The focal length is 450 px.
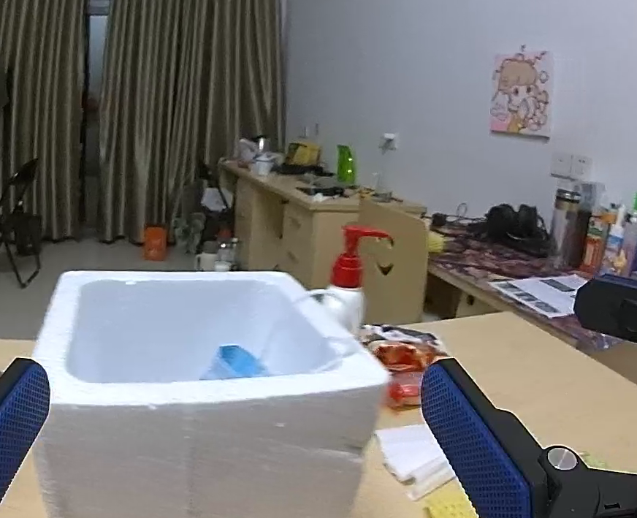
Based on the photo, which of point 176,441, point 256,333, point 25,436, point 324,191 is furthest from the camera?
point 324,191

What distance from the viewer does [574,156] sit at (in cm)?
124.7

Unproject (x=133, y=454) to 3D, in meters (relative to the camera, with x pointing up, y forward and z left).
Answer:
(-0.089, 0.175, 0.079)

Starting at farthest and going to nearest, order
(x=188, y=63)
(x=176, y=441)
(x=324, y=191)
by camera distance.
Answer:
(x=188, y=63)
(x=324, y=191)
(x=176, y=441)

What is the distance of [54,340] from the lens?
0.20 meters

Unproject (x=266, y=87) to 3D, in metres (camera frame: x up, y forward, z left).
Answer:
(1.425, 3.544, 0.403)

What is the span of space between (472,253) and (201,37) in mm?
2987

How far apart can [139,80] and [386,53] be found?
1.98 metres

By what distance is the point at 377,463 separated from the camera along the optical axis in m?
0.38

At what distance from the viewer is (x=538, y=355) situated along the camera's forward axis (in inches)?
24.42

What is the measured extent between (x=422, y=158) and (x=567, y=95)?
2.763 feet

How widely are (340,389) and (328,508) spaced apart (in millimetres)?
90

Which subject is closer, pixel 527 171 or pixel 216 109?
pixel 527 171

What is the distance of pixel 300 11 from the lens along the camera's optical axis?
3195mm

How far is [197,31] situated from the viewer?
318.7 centimetres

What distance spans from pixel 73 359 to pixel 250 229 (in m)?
2.44

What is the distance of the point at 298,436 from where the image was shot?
0.21m

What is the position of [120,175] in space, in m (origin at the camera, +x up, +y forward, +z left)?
(0.654, 3.261, 1.543)

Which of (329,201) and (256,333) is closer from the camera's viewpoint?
(256,333)

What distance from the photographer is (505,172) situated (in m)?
1.54

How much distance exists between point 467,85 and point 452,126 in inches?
7.54

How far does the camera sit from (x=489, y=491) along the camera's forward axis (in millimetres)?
75

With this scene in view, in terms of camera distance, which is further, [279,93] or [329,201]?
[279,93]
